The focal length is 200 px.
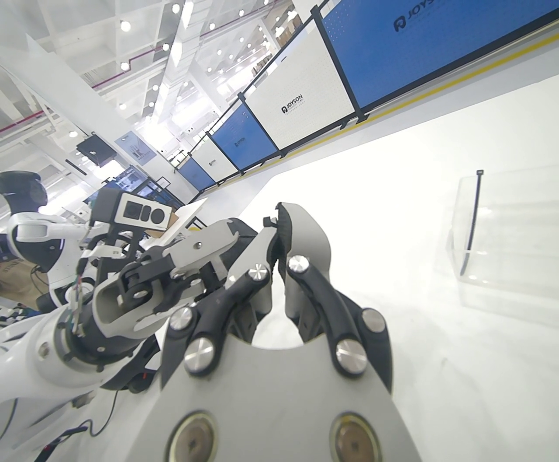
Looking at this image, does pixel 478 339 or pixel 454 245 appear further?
pixel 454 245

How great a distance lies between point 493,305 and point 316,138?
9.359 feet

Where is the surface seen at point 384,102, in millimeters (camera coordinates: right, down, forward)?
(945, -1188, 2020)

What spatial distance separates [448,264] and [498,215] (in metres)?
0.07

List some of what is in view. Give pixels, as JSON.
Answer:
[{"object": "clear box", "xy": [506, 262]}]

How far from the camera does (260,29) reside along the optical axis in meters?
4.59

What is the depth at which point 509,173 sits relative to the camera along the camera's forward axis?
0.708 feet

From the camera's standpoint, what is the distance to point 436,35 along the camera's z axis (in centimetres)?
150.3

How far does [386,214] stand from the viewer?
0.28 m

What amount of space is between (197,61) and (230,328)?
6.10m

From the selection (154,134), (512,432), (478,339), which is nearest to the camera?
(512,432)

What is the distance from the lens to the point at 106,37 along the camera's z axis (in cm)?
322.1

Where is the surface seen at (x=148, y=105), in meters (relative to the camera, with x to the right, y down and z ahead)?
(-3.370, -2.562, 4.492)

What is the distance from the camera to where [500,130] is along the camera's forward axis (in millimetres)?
261

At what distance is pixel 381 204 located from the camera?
0.30 m

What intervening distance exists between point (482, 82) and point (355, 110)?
3.386ft

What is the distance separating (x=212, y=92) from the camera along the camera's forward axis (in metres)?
4.78

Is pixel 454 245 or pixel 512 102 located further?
pixel 512 102
